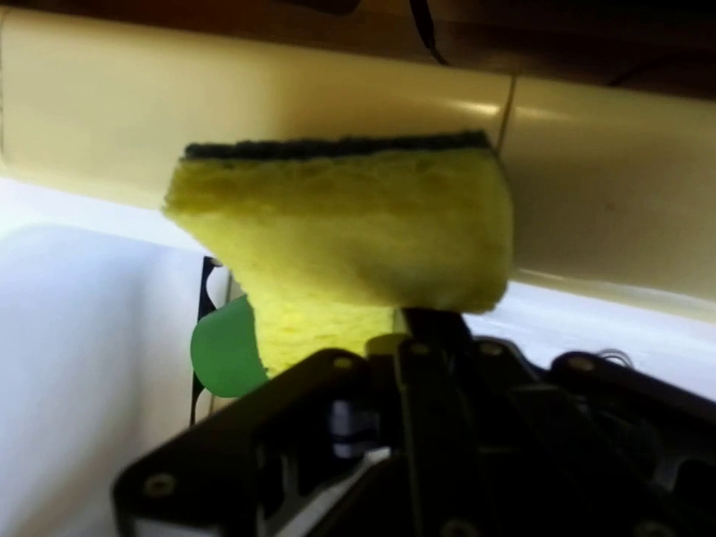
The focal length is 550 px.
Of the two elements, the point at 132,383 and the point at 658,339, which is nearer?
the point at 658,339

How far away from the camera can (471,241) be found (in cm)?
13.9

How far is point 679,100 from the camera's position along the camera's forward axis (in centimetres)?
14.6

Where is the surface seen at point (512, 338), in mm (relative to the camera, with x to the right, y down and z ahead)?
(96, 44, 351)

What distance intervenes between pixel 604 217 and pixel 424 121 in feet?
0.17

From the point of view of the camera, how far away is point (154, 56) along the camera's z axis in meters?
0.16

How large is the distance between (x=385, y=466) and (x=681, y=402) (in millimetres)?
62

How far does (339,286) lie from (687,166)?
93 mm

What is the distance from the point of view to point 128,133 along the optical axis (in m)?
0.17

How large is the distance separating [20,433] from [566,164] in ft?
1.03

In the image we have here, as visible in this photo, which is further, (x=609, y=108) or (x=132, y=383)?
(x=132, y=383)

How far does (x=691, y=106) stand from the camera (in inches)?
5.68

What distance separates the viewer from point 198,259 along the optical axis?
36.4 cm

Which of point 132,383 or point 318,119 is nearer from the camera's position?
point 318,119

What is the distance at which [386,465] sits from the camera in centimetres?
9.4

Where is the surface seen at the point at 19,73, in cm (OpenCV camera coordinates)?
(-10.8, -6.2, 16.8)

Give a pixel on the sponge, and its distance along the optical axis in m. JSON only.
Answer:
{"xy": [355, 224], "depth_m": 0.137}

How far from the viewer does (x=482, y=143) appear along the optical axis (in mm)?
142
